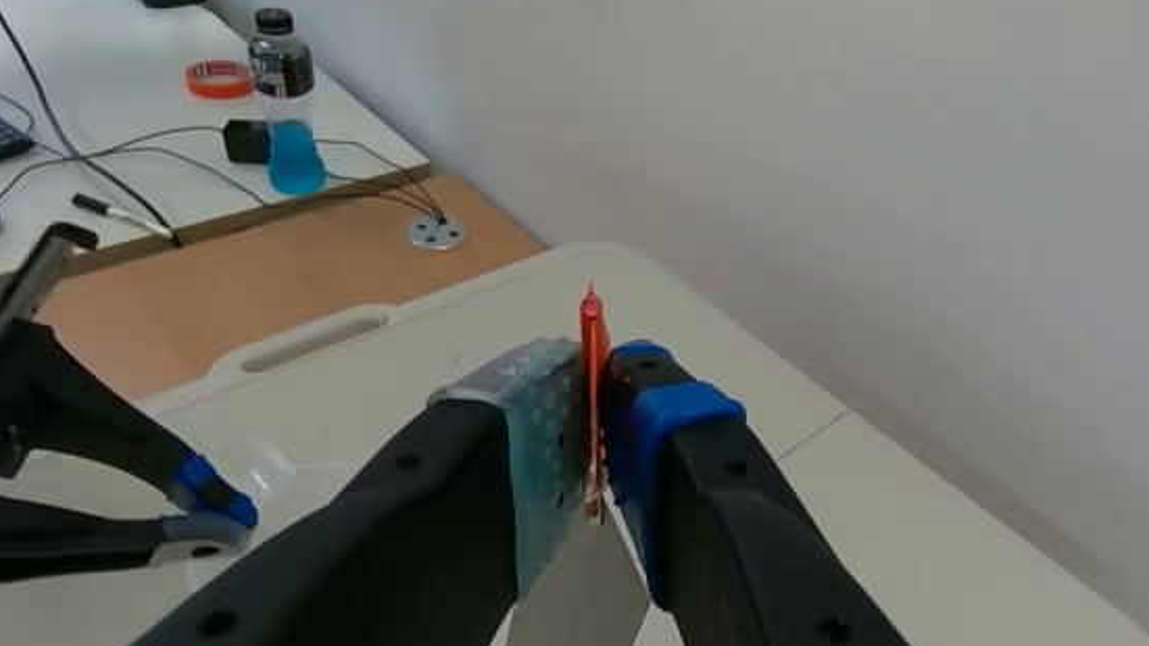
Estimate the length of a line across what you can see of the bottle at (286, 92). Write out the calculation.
Real span ≈ 22.5 cm
Opposite edges: (272, 9), (303, 192)
Apparent span = √((303 - 272)² + (192 - 9)²) = 186 px
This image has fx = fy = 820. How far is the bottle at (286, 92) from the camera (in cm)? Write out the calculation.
Distance = focal length · real span / apparent span = 820 · 22.5 / 186 = 99.2 cm
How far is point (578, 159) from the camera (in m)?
0.944
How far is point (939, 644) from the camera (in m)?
0.463
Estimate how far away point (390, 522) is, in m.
0.078
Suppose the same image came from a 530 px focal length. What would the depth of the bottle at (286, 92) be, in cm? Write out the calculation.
Distance = focal length · real span / apparent span = 530 · 22.5 / 186 = 64.1 cm
